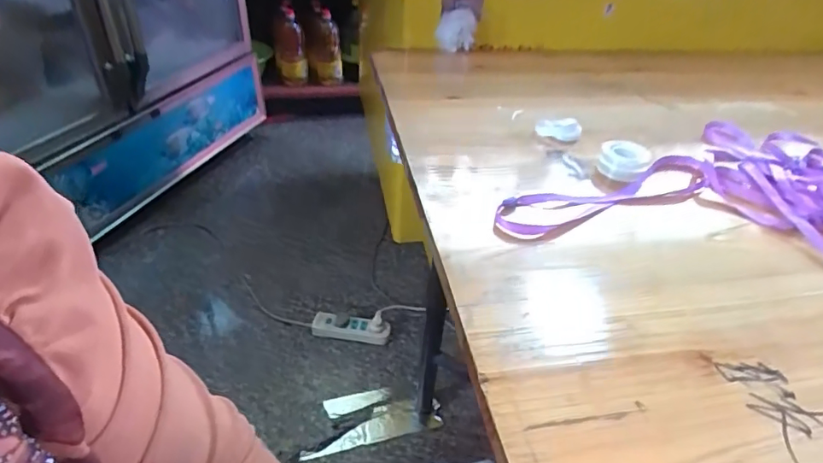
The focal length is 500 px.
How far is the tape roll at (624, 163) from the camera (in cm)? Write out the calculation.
Edge pixels: (597, 161), (652, 161)
Actual size ≈ 5.7 cm
Size in the image = 652 - 597 = 55 px
Distance = focal length * actual size / size in the image = 500 * 5.7 / 55 = 51.8 cm
